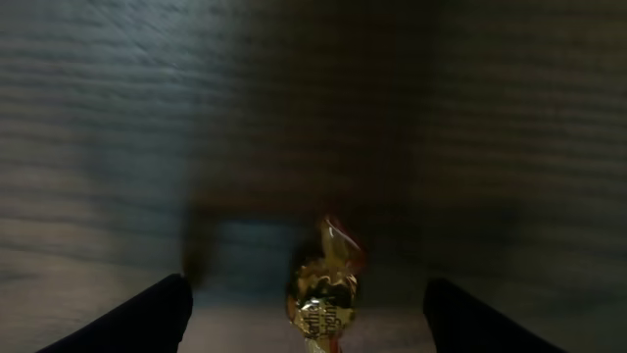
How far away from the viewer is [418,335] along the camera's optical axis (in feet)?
0.374

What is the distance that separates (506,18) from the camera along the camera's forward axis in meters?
0.072

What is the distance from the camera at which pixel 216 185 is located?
87 millimetres

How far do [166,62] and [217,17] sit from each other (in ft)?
0.052

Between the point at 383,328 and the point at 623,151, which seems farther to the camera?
the point at 383,328

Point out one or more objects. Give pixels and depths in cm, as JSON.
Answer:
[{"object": "gold-wrapped candy", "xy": [323, 300], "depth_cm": 8.7}]

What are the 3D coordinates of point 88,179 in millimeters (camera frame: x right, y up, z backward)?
(-59, 0, -84)

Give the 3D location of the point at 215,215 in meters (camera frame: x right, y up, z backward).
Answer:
(-0.027, -0.010, -0.091)

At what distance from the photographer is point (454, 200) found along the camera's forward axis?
3.62 inches

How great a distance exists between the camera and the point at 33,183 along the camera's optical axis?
84 mm

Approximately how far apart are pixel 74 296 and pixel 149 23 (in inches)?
3.44

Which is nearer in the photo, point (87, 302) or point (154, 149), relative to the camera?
point (154, 149)

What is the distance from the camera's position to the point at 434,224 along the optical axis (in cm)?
9.5

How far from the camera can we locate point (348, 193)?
0.294 ft

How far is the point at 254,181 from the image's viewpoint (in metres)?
0.087

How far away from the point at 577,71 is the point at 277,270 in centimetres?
9.6

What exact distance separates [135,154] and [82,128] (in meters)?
0.013
